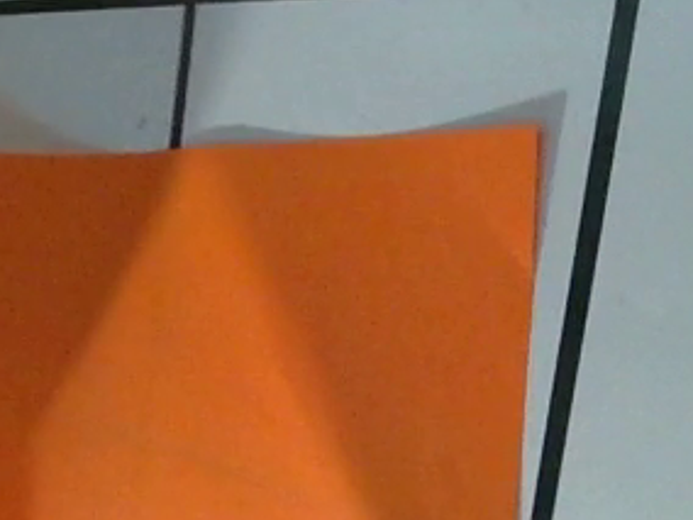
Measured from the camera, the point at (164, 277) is 0.217 m away.
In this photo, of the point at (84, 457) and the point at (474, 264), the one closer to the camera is the point at (474, 264).
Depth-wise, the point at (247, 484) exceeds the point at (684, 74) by 0.048 m.
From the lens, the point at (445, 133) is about 0.175 m away.
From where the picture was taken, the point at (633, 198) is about 0.154 m away.
